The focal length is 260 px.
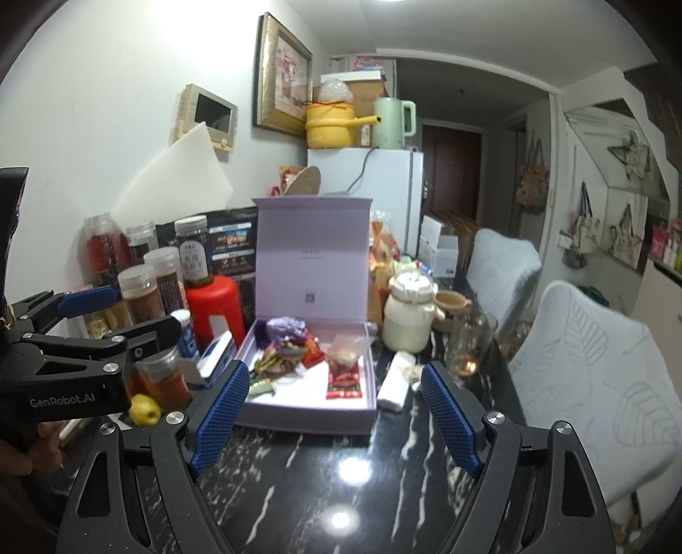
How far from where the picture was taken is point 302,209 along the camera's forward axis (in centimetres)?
49.9

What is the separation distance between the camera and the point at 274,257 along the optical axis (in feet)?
1.664

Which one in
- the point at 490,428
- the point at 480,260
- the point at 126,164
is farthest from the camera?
the point at 480,260

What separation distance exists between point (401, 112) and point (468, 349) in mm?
1024

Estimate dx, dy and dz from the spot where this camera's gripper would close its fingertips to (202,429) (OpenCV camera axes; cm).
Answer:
(-4.6, 1.0, -5.9)

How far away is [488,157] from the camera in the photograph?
2.915m

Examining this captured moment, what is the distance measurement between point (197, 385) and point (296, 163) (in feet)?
3.669

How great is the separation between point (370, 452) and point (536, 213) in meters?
2.315

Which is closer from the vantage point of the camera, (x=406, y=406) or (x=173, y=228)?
(x=406, y=406)

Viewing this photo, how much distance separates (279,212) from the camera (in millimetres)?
501

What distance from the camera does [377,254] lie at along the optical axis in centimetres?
52.6

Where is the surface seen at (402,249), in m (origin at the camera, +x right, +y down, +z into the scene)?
(0.297, -0.186, 1.133)

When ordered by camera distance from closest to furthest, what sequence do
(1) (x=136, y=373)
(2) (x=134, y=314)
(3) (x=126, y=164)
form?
(2) (x=134, y=314) < (1) (x=136, y=373) < (3) (x=126, y=164)

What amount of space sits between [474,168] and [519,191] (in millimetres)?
1713

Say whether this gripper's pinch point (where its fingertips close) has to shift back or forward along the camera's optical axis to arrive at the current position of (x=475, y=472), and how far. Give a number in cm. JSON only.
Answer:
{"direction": "back", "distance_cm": 7.1}

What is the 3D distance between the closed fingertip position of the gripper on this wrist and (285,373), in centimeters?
35.1

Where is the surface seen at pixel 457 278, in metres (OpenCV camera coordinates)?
(0.454, -0.047, 0.902)

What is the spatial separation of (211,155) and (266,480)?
714 mm

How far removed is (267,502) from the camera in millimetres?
232

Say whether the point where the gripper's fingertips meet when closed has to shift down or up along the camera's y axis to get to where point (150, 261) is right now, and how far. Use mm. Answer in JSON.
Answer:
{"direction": "up", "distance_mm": 79}

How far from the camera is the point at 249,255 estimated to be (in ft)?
1.668

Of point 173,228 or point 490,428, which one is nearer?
point 490,428

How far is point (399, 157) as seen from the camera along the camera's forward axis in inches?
38.76

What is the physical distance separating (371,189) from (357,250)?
676 millimetres

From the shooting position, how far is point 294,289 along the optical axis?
0.510 metres

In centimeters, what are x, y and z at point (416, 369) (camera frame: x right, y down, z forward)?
(13.9, 13.5, 42.2)

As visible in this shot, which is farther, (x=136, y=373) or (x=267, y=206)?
(x=267, y=206)
